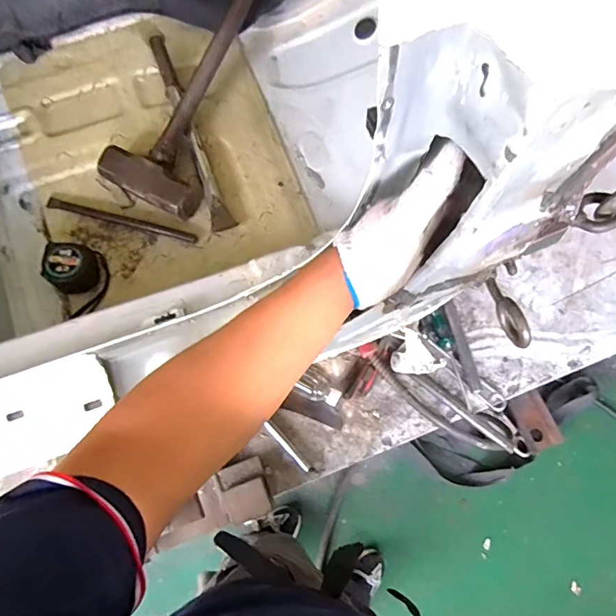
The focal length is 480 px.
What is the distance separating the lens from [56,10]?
0.820 m

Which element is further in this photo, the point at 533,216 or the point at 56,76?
the point at 56,76

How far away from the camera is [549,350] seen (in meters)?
0.996

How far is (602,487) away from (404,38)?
4.961 feet

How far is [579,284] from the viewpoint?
3.402 ft

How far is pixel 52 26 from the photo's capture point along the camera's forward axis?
83.2 cm

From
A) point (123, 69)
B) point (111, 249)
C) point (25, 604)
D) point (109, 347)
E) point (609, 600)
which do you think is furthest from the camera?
point (609, 600)

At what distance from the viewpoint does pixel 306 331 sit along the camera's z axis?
401 millimetres

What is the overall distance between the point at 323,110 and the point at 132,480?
1.966 ft

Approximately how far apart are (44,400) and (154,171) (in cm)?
33.1

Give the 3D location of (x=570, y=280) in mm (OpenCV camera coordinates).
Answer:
(586, -56, 1043)

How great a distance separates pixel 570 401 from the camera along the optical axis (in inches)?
55.73

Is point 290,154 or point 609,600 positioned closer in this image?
point 290,154

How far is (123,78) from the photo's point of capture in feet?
2.592

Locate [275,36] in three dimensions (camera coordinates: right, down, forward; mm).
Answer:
(-45, -411, 801)

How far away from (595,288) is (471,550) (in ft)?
2.662

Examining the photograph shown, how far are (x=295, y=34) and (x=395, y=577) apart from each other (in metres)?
1.309

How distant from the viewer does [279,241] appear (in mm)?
683

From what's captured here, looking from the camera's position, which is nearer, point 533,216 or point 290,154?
point 533,216

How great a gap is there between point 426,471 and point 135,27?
1246mm

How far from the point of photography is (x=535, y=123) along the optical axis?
27.8 cm

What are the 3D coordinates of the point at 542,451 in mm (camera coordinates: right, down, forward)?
(720, 441, 1378)

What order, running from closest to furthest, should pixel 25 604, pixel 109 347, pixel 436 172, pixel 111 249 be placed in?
pixel 25 604, pixel 436 172, pixel 109 347, pixel 111 249
